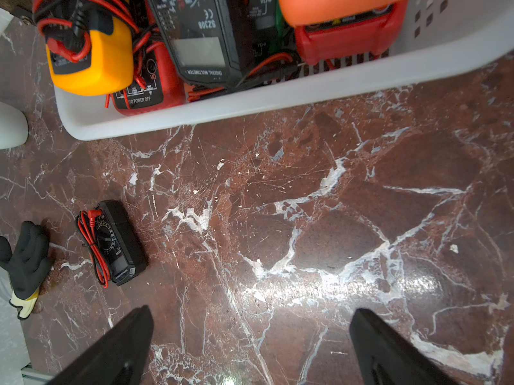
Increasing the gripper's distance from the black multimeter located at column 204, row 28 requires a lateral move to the right.
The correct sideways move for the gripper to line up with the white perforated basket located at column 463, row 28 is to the right.
